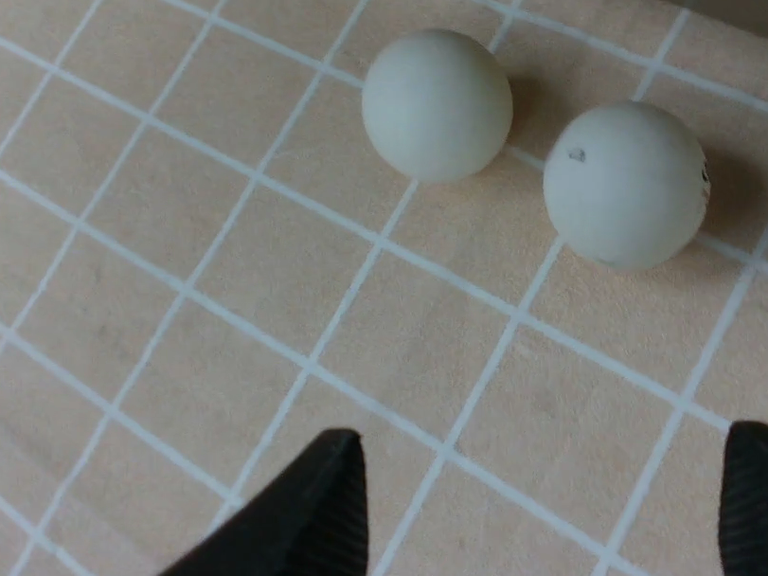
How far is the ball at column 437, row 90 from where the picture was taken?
~21 cm
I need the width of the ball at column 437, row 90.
~4 cm
